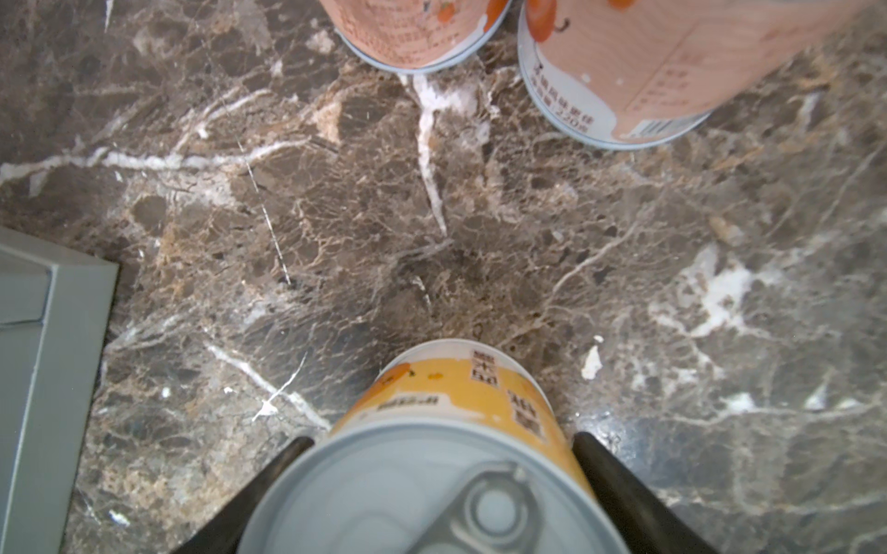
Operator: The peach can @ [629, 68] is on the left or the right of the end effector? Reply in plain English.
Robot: Right, I think.
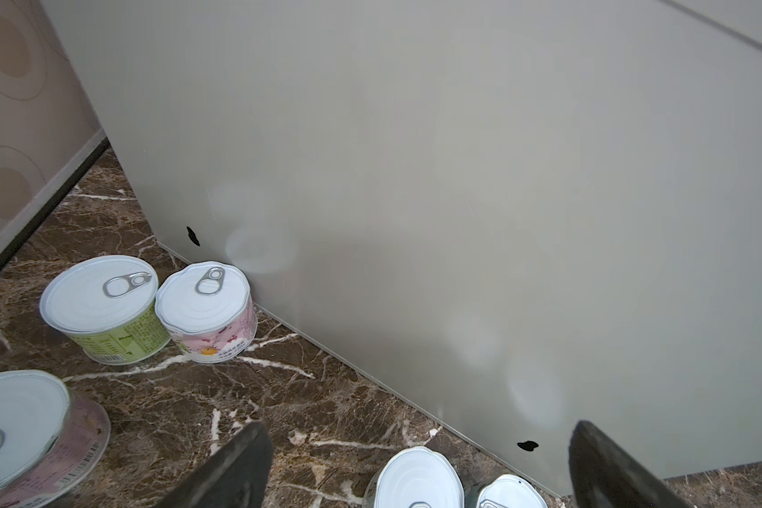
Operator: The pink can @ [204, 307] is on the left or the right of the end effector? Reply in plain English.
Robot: Left, I think.
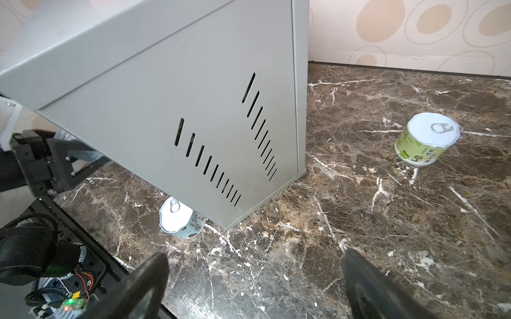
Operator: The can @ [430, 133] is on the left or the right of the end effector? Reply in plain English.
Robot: Right, I think.
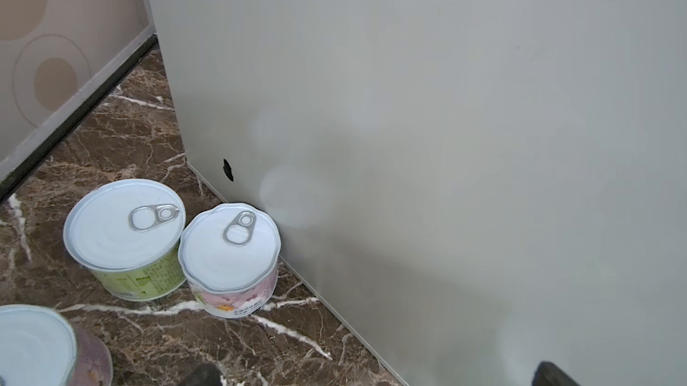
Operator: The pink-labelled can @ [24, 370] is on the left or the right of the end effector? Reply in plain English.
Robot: Left, I think.
